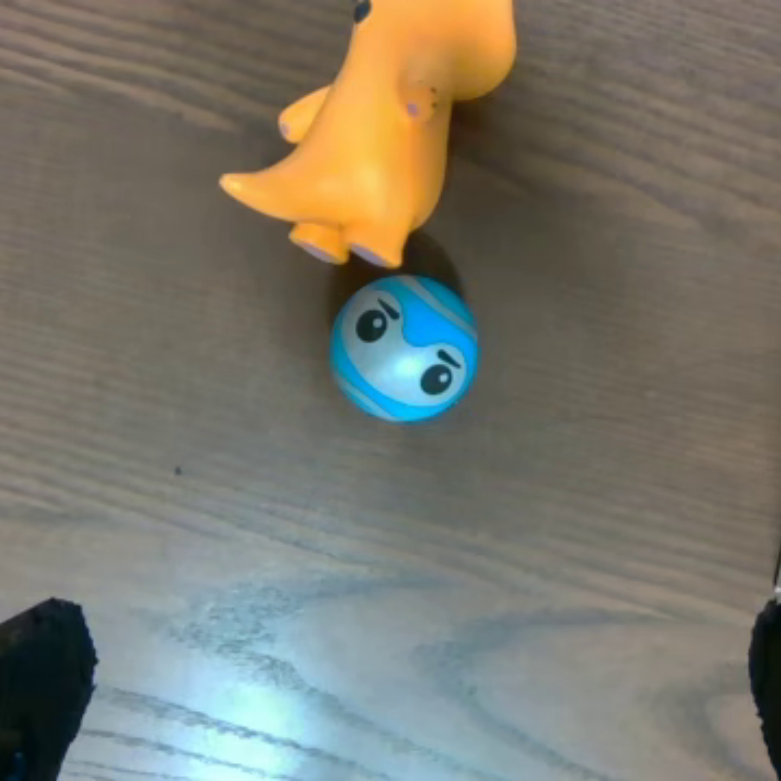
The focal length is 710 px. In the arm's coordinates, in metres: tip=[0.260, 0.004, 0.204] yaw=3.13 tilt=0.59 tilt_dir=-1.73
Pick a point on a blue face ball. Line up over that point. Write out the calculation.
Blue face ball: at (404, 354)
Spot straight below the gripper: (360, 528)
Offset right in the picture: about 0.013 m
Offset up in the picture: about 0.066 m
Picture right, in the arm's axes = (cos(yaw), sin(yaw)) = (cos(3.13), sin(3.13)) = (-1.000, 0.012)
Picture up, in the arm's axes = (-sin(yaw), cos(yaw)) = (-0.012, -1.000)
Move = offset right * picture right + offset up * picture up = 0.013 * (-1.000, 0.012) + 0.066 * (-0.012, -1.000) = (-0.014, -0.066) m
Goal = tip + move = (0.260, 0.004) + (-0.014, -0.066) = (0.246, -0.062) m
Length of the move = sqrt((-0.014)^2 + (-0.066)^2) = 0.067 m
Lined up already (within 0.02 m)? 0.067 >= 0.02, so no
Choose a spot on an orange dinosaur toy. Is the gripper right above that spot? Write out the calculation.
Orange dinosaur toy: at (352, 185)
Spot straight below the gripper: (360, 528)
Offset right in the picture: about -0.008 m
Offset up in the picture: about 0.130 m
Picture right, in the arm's axes = (cos(yaw), sin(yaw)) = (cos(3.13), sin(3.13)) = (-1.000, 0.012)
Picture up, in the arm's axes = (-sin(yaw), cos(yaw)) = (-0.012, -1.000)
Move = offset right * picture right + offset up * picture up = -0.008 * (-1.000, 0.012) + 0.130 * (-0.012, -1.000) = (0.006, -0.130) m
Goal = tip + move = (0.260, 0.004) + (0.006, -0.130) = (0.266, -0.126) m
Length of the move = sqrt(0.006^2 + (-0.130)^2) = 0.130 m
Lined up (within 0.02 m)? 0.130 >= 0.02, so no
